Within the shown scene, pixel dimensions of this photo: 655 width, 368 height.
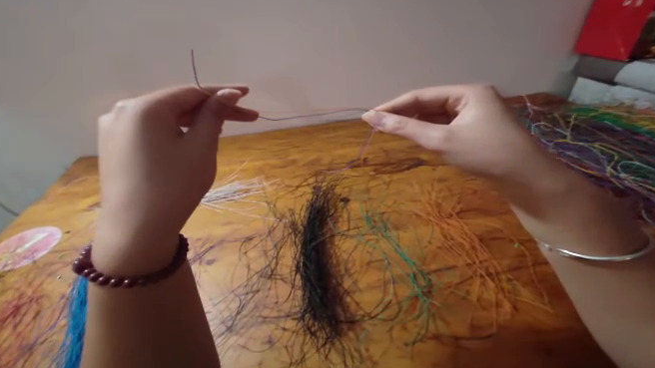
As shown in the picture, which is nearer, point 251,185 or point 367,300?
point 367,300

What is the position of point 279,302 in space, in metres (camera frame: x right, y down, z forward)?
(-0.057, 0.181, 0.377)

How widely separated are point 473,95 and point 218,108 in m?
0.168

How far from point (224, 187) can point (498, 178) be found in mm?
472

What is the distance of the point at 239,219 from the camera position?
0.505m

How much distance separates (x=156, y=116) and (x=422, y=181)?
0.452 metres

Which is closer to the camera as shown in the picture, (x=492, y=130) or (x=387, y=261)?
(x=492, y=130)

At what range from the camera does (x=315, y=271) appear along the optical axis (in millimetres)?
410

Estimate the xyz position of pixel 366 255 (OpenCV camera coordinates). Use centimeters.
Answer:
(4.8, 12.2, 42.5)

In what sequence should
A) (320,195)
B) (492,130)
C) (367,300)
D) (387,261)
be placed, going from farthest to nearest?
(320,195), (387,261), (367,300), (492,130)

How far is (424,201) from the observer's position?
0.501 meters

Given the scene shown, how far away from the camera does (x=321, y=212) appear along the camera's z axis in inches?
19.32

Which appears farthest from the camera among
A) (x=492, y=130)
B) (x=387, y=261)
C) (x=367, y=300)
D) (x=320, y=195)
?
(x=320, y=195)

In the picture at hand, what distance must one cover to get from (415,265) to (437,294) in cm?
4.8

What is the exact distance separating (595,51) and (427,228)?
2.320 ft

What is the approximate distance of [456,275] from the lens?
39.0 centimetres

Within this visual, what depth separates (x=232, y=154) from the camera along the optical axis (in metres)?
0.676

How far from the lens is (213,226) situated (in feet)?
1.633

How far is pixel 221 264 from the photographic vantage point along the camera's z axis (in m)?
0.431

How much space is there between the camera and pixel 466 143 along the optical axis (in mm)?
201

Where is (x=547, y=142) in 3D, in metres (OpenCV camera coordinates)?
(0.336, -0.087, 0.504)

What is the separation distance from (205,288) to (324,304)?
15.3 cm

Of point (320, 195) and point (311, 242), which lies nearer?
point (311, 242)
